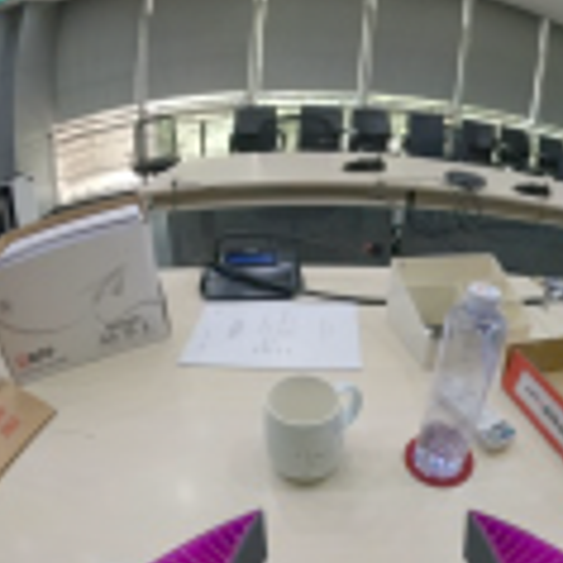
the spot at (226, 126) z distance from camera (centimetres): 488.6
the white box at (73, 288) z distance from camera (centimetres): 61.2
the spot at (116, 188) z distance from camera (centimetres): 479.4
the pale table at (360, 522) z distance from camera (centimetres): 38.3
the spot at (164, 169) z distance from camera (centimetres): 466.5
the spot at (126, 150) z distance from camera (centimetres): 475.7
